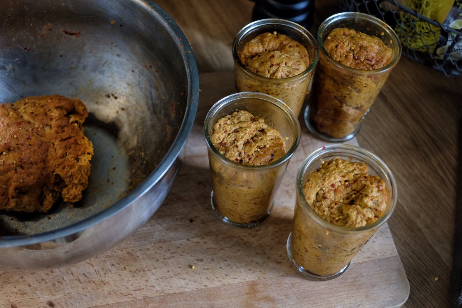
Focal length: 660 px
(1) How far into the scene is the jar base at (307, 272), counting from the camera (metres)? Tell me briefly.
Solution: 0.637 metres.
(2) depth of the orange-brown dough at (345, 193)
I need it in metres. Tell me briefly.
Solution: 0.588 metres.
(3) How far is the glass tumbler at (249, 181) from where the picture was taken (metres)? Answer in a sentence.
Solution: The glass tumbler at (249, 181) sits about 0.606 metres away.
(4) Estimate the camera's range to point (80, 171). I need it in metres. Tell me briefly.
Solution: Maybe 0.682 metres.
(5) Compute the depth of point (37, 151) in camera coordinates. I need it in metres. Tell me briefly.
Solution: 0.679 metres, roughly.
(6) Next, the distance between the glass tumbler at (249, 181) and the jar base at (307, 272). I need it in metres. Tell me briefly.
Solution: About 0.111 metres.
